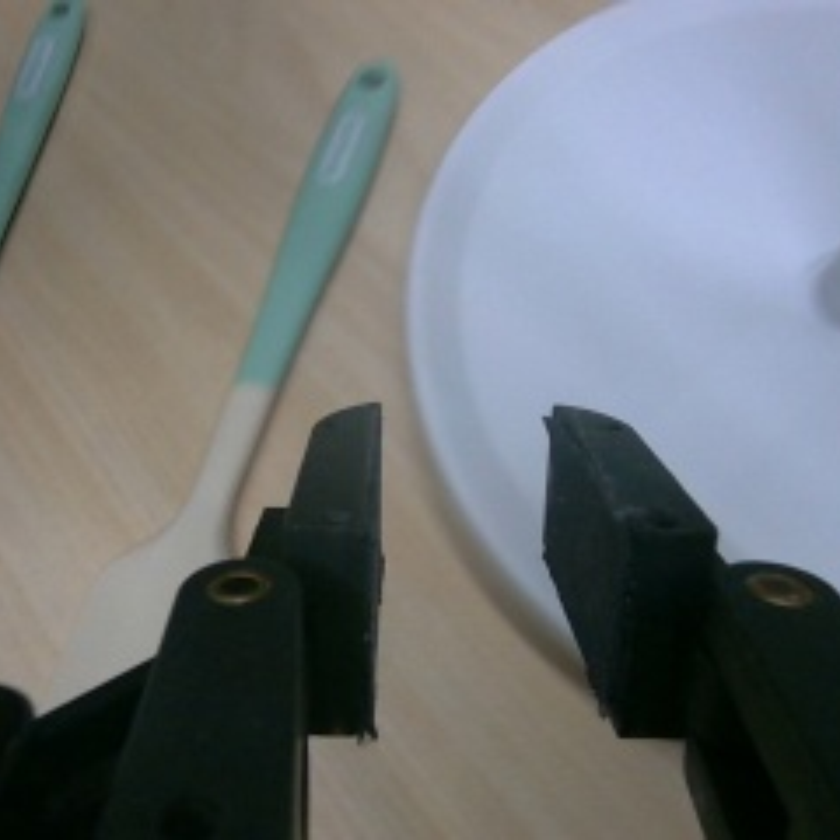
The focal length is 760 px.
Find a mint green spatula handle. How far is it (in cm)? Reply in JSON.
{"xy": [348, 148], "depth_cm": 20.4}
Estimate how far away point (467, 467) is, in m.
0.167
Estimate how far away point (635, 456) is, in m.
0.088
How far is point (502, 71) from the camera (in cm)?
22.1
